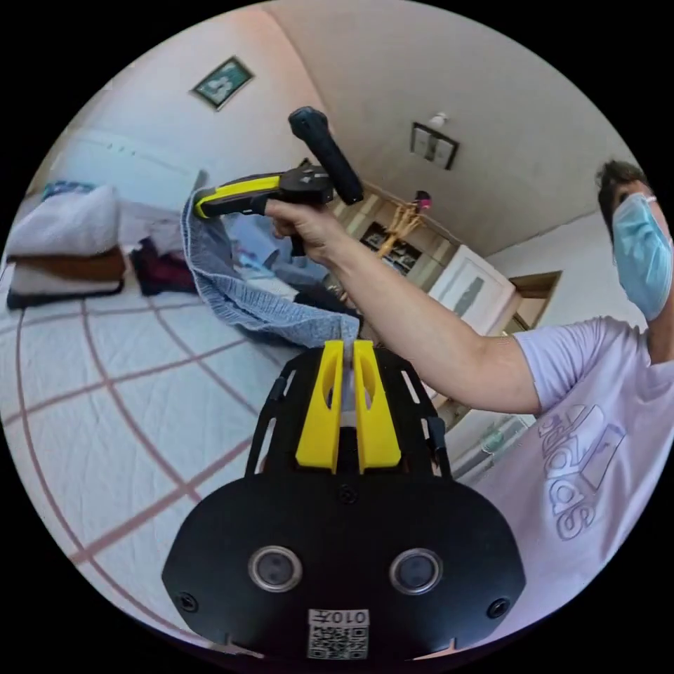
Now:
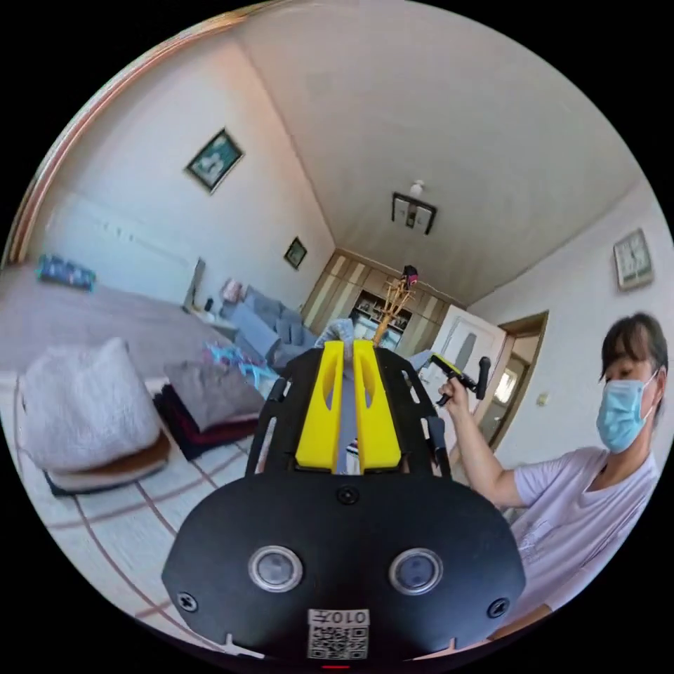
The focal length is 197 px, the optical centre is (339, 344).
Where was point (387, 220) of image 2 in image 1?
[406, 151]
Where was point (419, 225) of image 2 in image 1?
[439, 158]
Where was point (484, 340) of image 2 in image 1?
[492, 288]
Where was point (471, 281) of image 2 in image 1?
[488, 230]
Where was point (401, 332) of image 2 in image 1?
[408, 270]
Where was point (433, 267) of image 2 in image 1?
[450, 208]
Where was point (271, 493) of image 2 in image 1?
on the gripper
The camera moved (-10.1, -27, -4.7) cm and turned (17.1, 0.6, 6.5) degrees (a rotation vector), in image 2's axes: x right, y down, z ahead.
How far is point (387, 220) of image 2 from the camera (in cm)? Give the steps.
In image 1: (406, 151)
Lens distortion: too large to triangulate
Depth ≈ 296.1 cm
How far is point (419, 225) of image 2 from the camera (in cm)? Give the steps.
In image 1: (439, 158)
Lens distortion: too large to triangulate
Depth ≈ 253.7 cm
